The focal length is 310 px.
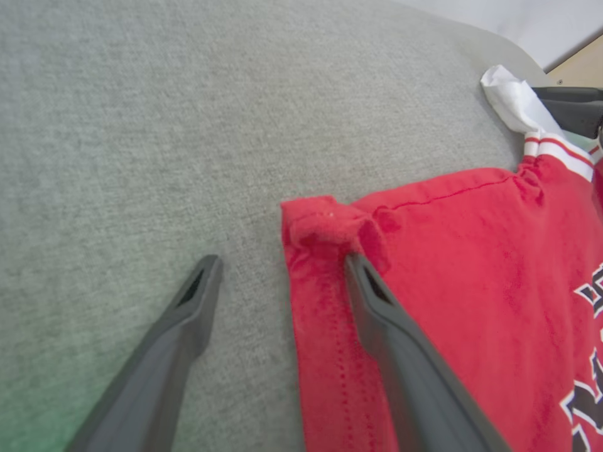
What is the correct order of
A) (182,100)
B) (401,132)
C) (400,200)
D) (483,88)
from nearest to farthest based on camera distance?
1. (182,100)
2. (400,200)
3. (401,132)
4. (483,88)

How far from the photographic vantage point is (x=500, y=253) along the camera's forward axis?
15.6 centimetres

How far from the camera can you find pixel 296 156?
0.130 meters

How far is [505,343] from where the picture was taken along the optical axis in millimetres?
137

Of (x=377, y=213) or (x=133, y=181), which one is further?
(x=377, y=213)

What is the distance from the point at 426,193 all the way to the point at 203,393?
124mm

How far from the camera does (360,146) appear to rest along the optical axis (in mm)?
153

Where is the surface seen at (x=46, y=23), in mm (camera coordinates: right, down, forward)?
(-93, -74, 101)

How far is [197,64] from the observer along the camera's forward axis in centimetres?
12.5

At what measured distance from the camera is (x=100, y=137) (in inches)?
3.70

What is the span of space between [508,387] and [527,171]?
5.66 inches

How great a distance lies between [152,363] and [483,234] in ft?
0.499

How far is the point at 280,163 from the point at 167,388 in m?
0.087

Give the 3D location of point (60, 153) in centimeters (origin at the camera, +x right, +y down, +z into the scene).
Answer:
(-7.2, -2.2, 8.6)

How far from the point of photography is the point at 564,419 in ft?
0.456

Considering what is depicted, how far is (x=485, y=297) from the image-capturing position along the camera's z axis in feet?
0.463

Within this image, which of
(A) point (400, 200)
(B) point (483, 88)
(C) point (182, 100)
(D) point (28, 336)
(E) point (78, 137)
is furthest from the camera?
(B) point (483, 88)

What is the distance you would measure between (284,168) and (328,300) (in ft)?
0.176

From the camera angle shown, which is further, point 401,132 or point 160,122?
point 401,132

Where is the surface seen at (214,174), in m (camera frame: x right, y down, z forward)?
(-0.031, -0.018, 0.108)

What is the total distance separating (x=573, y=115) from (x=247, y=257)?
1.121 ft

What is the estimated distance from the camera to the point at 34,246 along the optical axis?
75mm

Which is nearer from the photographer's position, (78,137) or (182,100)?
(78,137)
